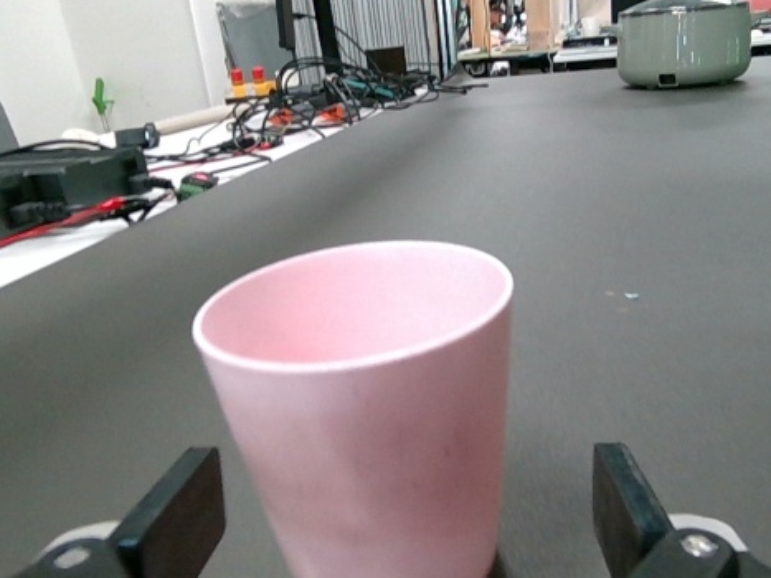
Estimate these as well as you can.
> Lateral shift needed to align the end effector with the pink cup?
left: 11mm
> What vertical correction in the tool frame aligns the tool tip with the pink cup?
up: 15mm
